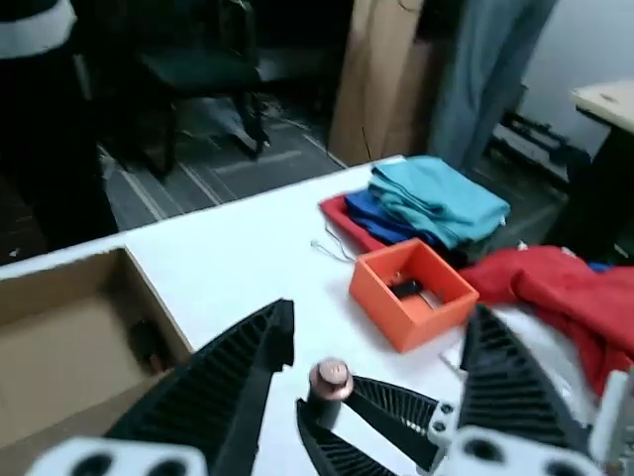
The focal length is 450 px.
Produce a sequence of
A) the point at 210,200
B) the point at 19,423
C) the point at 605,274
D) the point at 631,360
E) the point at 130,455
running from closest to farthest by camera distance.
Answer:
the point at 130,455
the point at 19,423
the point at 631,360
the point at 605,274
the point at 210,200

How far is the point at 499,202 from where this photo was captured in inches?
24.83

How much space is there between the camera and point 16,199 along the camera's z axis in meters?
1.11

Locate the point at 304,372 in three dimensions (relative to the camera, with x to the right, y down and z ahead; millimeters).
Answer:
(-13, 131, 434)

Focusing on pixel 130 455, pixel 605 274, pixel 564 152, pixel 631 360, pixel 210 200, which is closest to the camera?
pixel 130 455

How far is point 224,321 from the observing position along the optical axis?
0.46m

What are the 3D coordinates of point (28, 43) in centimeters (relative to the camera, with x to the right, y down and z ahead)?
(-44.3, -29.6, 68.2)

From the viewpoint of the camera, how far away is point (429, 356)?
47.8 cm

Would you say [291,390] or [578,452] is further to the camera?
[291,390]

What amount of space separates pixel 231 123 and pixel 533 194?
4.839 feet

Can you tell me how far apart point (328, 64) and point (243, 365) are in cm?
218.3

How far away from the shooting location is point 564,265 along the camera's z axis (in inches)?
21.36

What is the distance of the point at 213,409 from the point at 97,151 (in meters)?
0.98

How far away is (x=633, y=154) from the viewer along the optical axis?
1.36 m

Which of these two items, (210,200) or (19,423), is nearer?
(19,423)

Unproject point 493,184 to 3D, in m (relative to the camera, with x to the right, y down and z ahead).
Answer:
(0.852, -0.251, 2.169)

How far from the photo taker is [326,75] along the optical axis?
2.14m

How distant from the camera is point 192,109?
2.04 metres

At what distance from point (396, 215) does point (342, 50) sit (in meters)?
1.67

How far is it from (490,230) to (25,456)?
0.54m

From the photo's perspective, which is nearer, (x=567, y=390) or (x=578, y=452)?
(x=578, y=452)

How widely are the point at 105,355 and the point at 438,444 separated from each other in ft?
1.06

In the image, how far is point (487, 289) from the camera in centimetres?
50.4
